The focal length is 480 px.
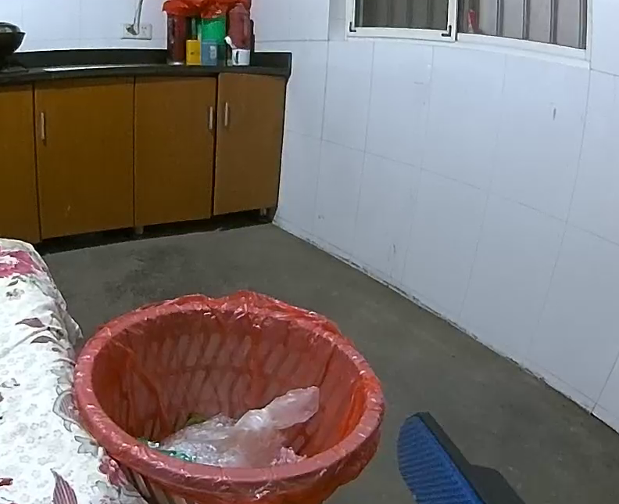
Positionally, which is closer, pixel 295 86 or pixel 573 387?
pixel 573 387

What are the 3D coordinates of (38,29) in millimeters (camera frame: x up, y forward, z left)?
(1112, 1877, 1233)

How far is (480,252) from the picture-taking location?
1.556m

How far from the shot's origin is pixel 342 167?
2.031 meters

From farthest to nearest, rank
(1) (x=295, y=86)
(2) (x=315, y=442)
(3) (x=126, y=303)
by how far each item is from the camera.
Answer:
(1) (x=295, y=86), (3) (x=126, y=303), (2) (x=315, y=442)

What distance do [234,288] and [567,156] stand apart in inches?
47.81

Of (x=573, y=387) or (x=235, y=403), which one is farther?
(x=573, y=387)

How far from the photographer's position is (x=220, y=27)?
7.317 ft

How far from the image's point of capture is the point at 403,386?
129.7cm

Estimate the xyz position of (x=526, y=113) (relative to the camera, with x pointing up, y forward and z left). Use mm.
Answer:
(423, 1342, -686)

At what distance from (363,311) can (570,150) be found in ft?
2.927

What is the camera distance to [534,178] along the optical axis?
4.460ft

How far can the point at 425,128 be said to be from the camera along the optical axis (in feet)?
5.457

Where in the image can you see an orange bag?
[230, 393]

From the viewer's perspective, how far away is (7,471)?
0.258 meters

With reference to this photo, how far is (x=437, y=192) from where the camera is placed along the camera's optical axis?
1668mm

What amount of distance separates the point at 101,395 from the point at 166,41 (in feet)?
7.756

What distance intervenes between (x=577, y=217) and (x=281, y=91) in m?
1.478
